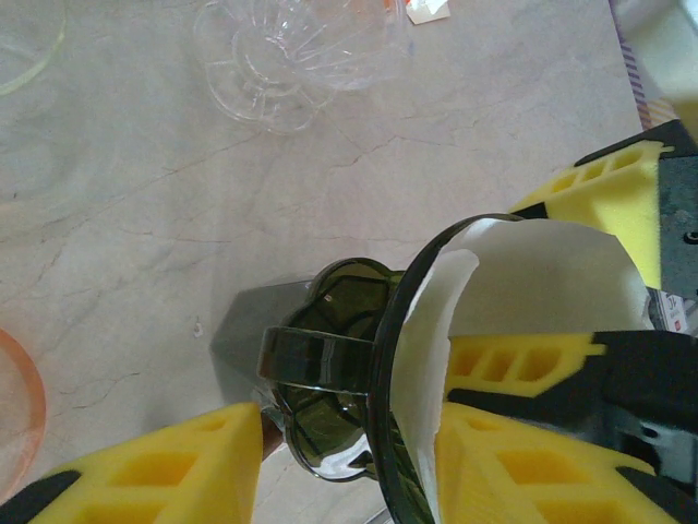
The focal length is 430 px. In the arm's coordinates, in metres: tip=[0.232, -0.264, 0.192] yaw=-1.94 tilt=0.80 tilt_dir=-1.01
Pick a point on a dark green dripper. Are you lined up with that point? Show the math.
Dark green dripper: pixel (338, 317)
Going straight down, the gripper lands at: (181, 370)
Error right in the picture ≈ 0.037 m
Error up in the picture ≈ 0.027 m
Picture right, in the arm's axes = (cos(yaw), sin(yaw)) = (cos(-1.94), sin(-1.94)) = (-0.361, -0.933)
Picture up, in the arm's axes = (-sin(yaw), cos(yaw)) = (0.933, -0.361)
Move = error right · picture right + error up · picture up = 0.037 · (-0.361, -0.933) + 0.027 · (0.933, -0.361) = (0.012, -0.044) m
New position = tip + move = (0.232, -0.264) + (0.012, -0.044) = (0.244, -0.308) m
Distance to move = √(0.012² + (-0.044)²) = 0.046 m
Lined up (within 0.02 m)? 0.046 ≥ 0.02, so no
